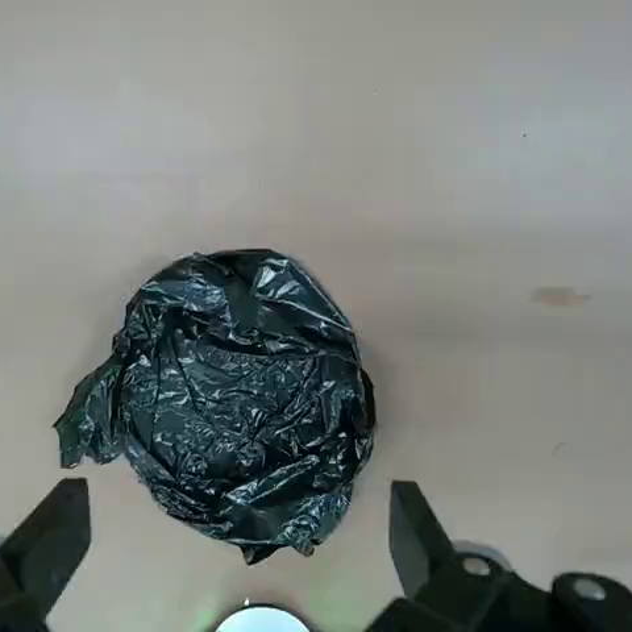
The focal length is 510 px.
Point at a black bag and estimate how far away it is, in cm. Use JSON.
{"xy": [233, 389], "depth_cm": 64.0}
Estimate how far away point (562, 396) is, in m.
0.65
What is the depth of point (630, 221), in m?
0.59
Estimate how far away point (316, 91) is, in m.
0.55
